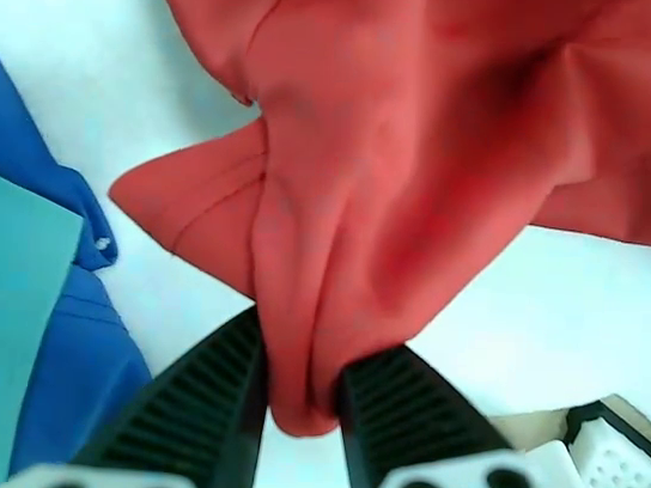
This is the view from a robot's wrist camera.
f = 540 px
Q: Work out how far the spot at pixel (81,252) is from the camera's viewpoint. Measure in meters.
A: 0.215
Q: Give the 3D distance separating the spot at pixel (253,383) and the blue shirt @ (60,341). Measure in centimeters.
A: 13.4
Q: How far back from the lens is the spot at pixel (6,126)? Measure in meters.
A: 0.186
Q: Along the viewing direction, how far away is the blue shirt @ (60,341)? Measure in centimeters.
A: 20.8
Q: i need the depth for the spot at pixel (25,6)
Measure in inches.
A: 7.4
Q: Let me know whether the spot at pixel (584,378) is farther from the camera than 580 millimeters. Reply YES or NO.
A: NO.
